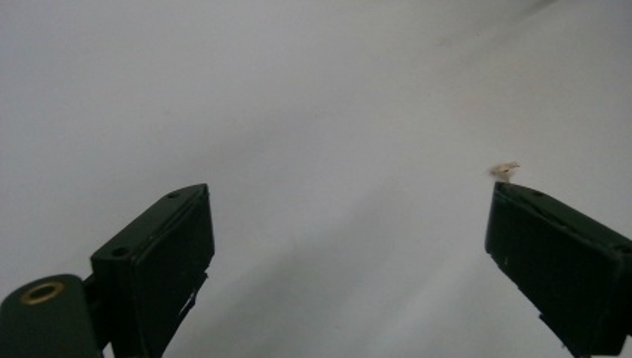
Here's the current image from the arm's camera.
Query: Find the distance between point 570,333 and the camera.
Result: 0.069 m.
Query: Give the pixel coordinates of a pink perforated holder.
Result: Not found.
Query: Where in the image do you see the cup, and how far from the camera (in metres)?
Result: Cup not found.
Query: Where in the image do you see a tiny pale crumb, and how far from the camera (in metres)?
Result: 507,170, 0.178 m
